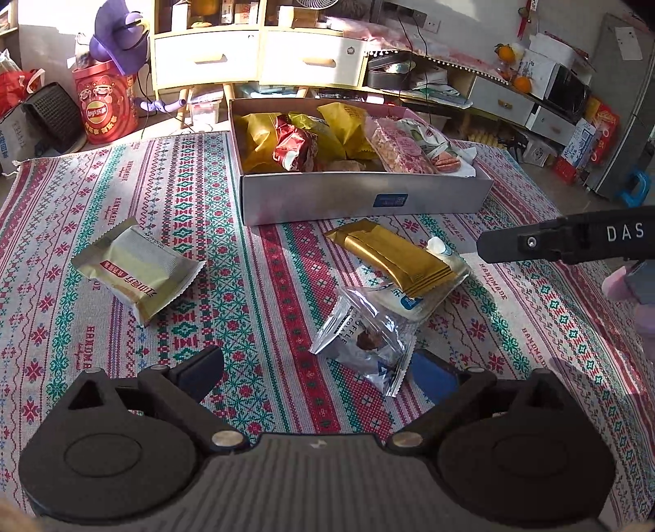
Along the camera's viewing axis, how much farther is the spot at pixel column 272, row 180 than the spot at pixel column 136, row 361? Use a full sentence.
The depth of the spot at pixel column 272, row 180 exceeds that of the spot at pixel column 136, row 361 by 54 mm.
Is the spot at pixel column 536, row 70 in front of the spot at pixel column 438, row 223, as seen from the camera? Answer yes or no.
no
How far apart are the spot at pixel column 272, row 180 and the spot at pixel column 536, row 70 in real space, point to point? Use a full sentence.
The spot at pixel column 272, row 180 and the spot at pixel column 536, row 70 sit about 1807 mm from each other.
What's the distance between the spot at pixel column 329, row 370 and the spot at pixel column 129, row 418? Use a full sentence.
The spot at pixel column 129, row 418 lies at a distance from the spot at pixel column 329, row 370 of about 124 mm.
the spot at pixel column 438, row 92 vs the spot at pixel column 129, row 418, which is further away
Use a full sentence.
Comparing the spot at pixel column 129, row 418 and the spot at pixel column 438, row 92, the more distant object is the spot at pixel column 438, row 92.
What distance is the spot at pixel column 329, row 370 from the camera at? Use a full sentence.
The distance between the lens and the spot at pixel column 329, row 370 is 170 mm.
